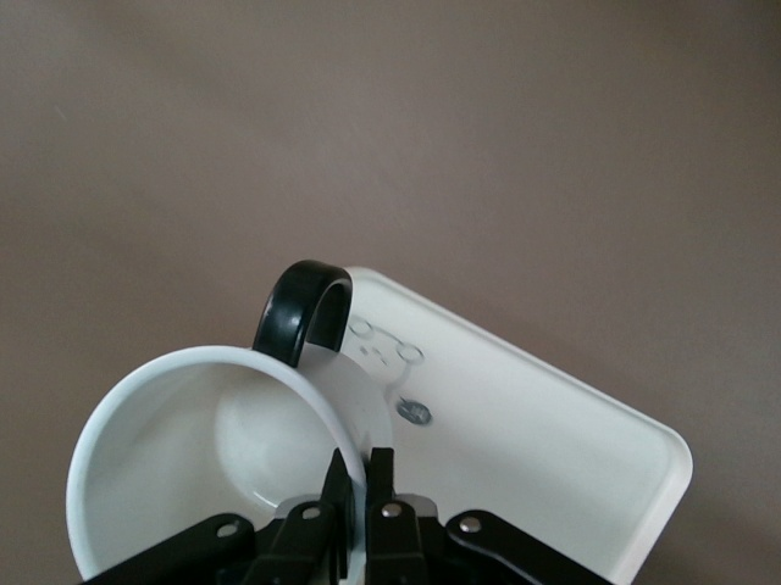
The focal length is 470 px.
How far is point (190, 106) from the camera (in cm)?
33.8
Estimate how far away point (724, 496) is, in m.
0.357
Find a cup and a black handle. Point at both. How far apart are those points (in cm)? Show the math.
Cup: at (215, 429), depth ≈ 18.7 cm
Black handle: at (308, 305), depth ≈ 14.2 cm
Difference across the image ≈ 6.8 cm
Depth difference = 18.7 - 14.2 = 4.5 cm
Distance = √(difference across the image² + depth difference²) = √(6.8² + 4.5²) = 8.2 cm
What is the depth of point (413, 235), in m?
0.344
